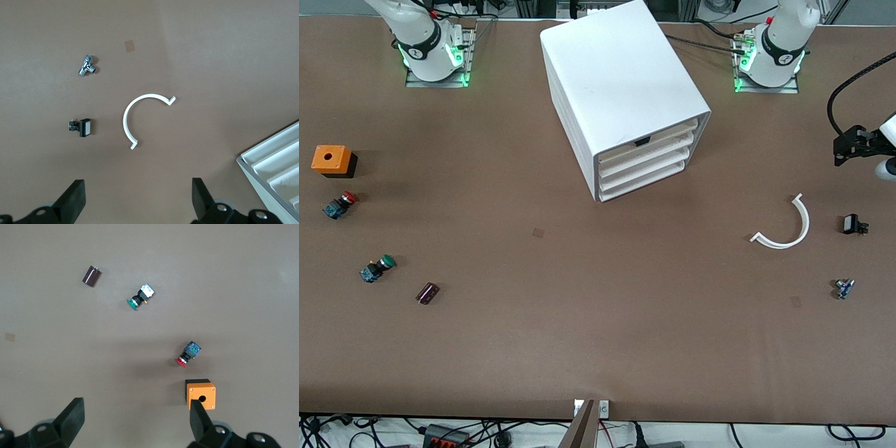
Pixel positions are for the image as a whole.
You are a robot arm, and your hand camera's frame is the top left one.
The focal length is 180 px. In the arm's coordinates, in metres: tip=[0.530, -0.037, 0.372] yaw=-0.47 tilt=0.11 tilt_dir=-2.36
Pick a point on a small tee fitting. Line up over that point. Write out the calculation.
Small tee fitting: at (87, 65)
Where the gripper would land: (152, 110)
Error right in the picture ≈ -0.180 m
Error up in the picture ≈ 0.132 m
Picture right, in the arm's axes = (cos(yaw), sin(yaw)) = (cos(-0.47), sin(-0.47)) = (0.892, -0.453)
Picture up, in the arm's axes = (-sin(yaw), cos(yaw)) = (0.453, 0.892)
Move = error right · picture right + error up · picture up = -0.180 · (0.892, -0.453) + 0.132 · (0.453, 0.892) = (-0.101, 0.199) m
Target = tip + move = (0.530, -0.037) + (-0.101, 0.199) = (0.429, 0.162) m
Distance to move = √((-0.101)² + 0.199²) = 0.223 m
Lined up to begin with (within 0.02 m)? 0.223 ≥ 0.02, so no
